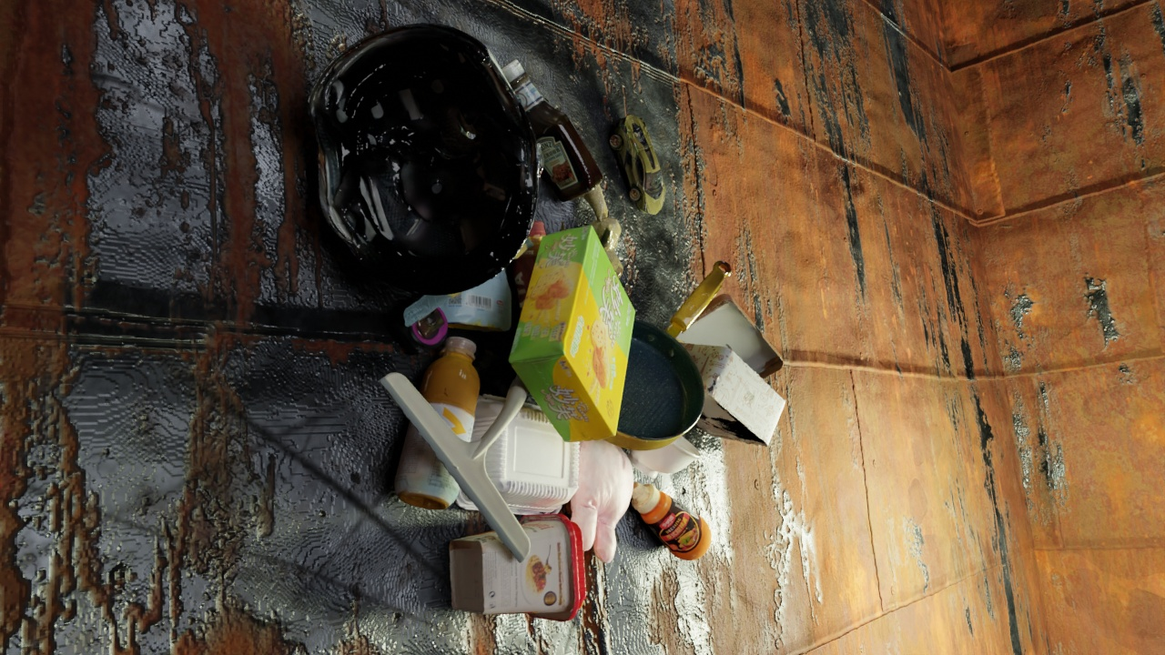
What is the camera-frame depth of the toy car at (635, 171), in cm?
129.9
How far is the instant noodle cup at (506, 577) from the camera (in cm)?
92.7
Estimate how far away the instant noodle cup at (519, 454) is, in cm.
99.7
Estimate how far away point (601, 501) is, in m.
1.052
